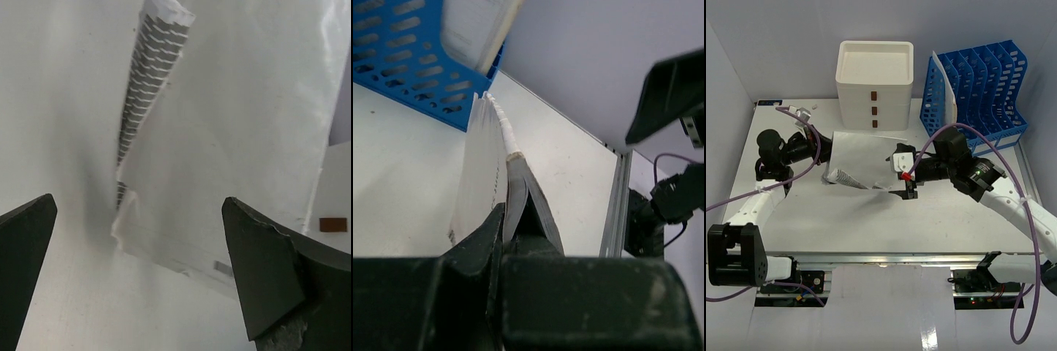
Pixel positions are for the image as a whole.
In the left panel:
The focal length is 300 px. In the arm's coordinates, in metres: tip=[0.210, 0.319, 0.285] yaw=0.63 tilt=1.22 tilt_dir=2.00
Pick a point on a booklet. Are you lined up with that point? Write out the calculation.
Booklet: at (243, 111)
Spot straight below the gripper: (43, 234)
Offset right in the image ≈ 0.086 m
Offset up in the image ≈ 0.074 m
Image right, in the arm's axes = (cos(yaw), sin(yaw)) = (cos(0.63), sin(0.63)) = (0.808, 0.589)
Image up, in the arm's axes = (-sin(yaw), cos(yaw)) = (-0.589, 0.808)
Move = offset right × image right + offset up × image up = 0.086 × (0.808, 0.589) + 0.074 × (-0.589, 0.808) = (0.026, 0.110) m
Target = tip + move = (0.210, 0.319) + (0.026, 0.110) = (0.236, 0.429) m
Distance to move = √(0.026² + 0.110²) = 0.113 m
Lined up (within 0.02 m)? 0.113 ≥ 0.02, so no
